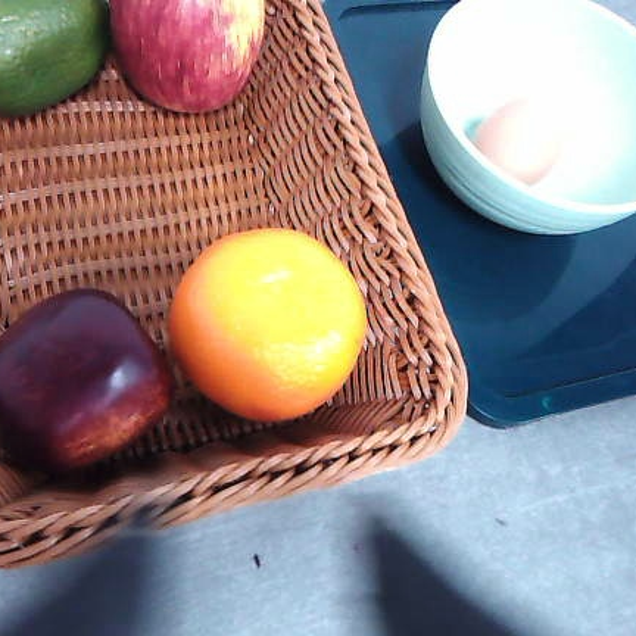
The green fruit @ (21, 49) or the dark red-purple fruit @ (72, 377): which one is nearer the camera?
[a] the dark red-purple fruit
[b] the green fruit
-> a
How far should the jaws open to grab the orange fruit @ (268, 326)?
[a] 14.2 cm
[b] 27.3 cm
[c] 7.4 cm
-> c
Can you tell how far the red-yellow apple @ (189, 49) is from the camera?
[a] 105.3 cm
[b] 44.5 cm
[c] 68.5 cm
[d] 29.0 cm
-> d
